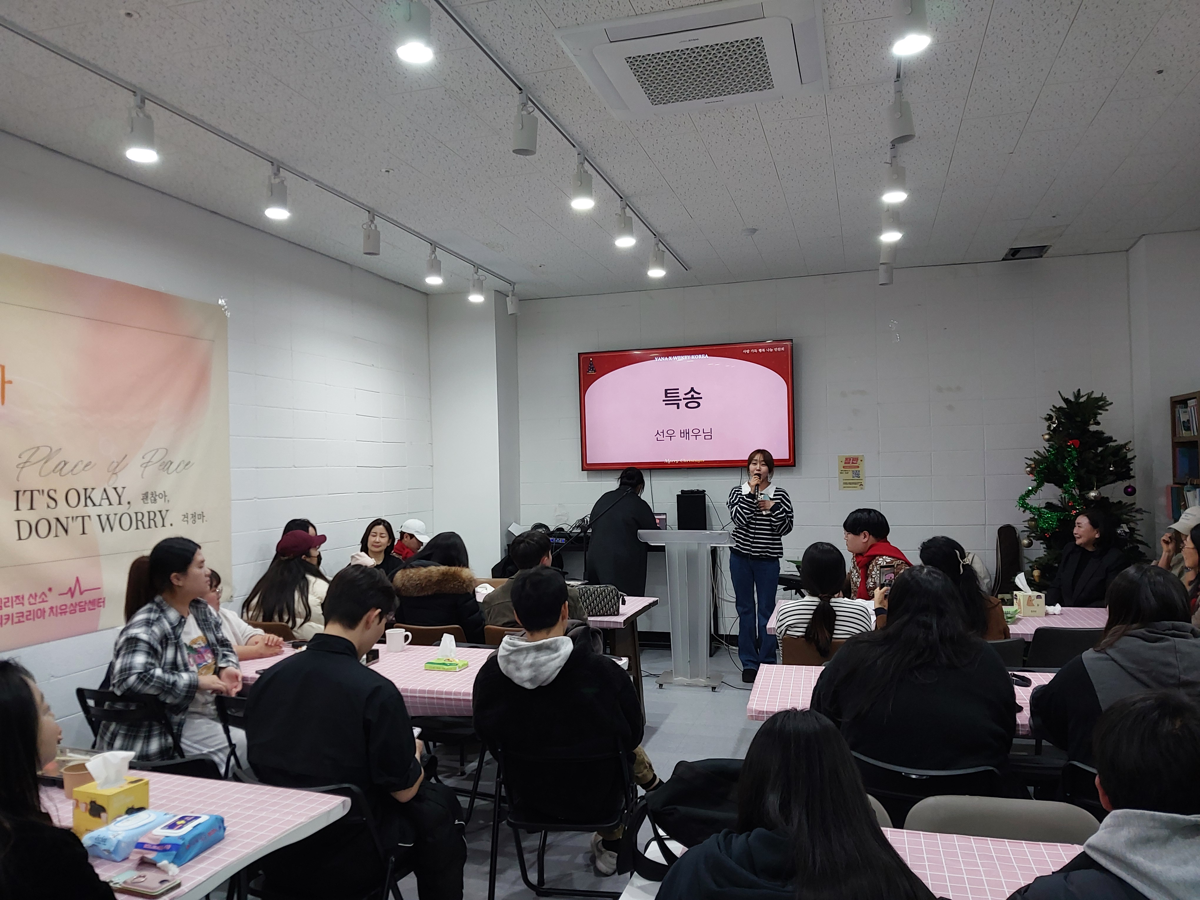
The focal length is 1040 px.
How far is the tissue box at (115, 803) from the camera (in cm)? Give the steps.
Opposite edges: (73, 816), (148, 780)
Real size ≈ 19.8 cm
Size in the image = sqrt((148 - 73)^2 + (816 - 780)^2) = 83 px
Distance = focal length * real size / size in the image = 1040 * 19.8 / 83 = 248.1 cm
